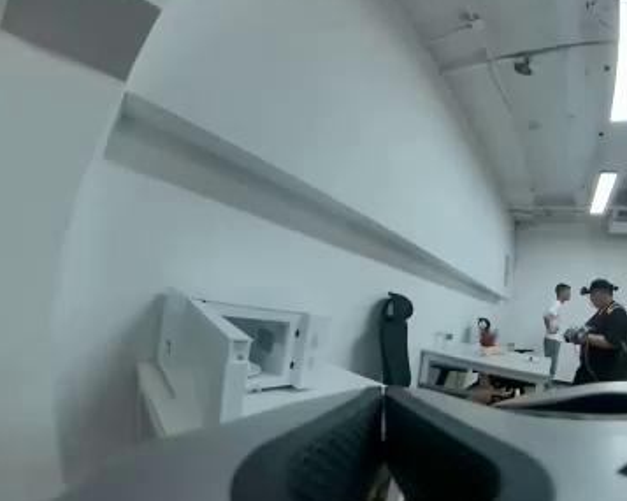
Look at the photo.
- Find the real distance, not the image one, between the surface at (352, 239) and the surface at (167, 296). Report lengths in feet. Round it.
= 3
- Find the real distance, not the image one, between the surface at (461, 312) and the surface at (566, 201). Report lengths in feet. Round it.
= 10
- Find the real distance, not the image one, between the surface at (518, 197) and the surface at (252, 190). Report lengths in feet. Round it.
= 14
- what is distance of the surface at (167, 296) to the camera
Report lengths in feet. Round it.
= 3
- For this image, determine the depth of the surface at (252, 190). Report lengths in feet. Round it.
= 3
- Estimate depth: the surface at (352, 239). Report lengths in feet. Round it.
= 5
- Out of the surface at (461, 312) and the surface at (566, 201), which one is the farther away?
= surface at (566, 201)
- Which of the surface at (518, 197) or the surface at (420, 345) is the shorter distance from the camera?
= surface at (420, 345)
